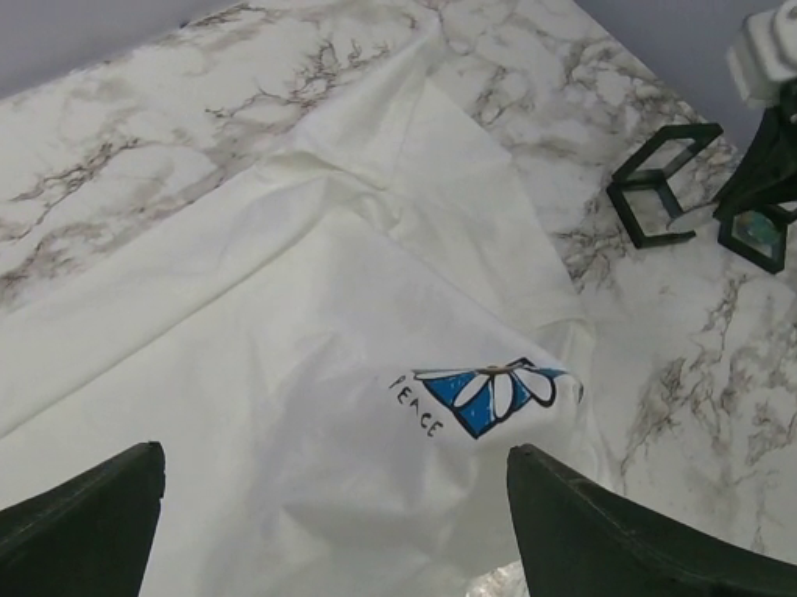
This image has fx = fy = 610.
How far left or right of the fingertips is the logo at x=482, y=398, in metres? 0.063 metres right or so.
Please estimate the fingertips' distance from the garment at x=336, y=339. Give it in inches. I estimate 11.4 inches.
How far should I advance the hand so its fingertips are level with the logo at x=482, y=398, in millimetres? 93 millimetres.
